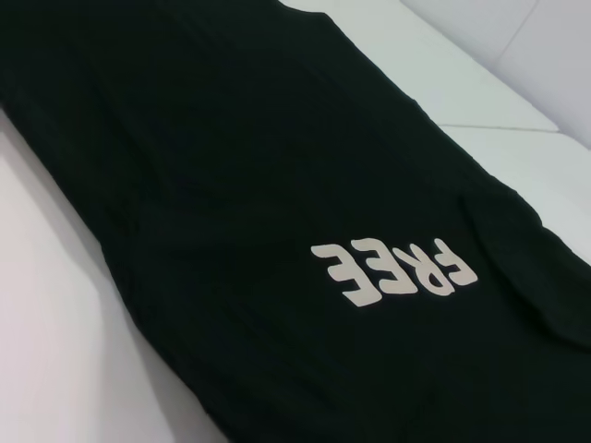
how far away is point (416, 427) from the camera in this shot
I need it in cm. Looks like 30.2 cm.
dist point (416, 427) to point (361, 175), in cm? The distance is about 24.5 cm.
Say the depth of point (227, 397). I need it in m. About 0.260 m from the camera.
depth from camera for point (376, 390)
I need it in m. It's 0.308 m away.
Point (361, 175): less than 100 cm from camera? yes
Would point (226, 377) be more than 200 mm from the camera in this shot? yes
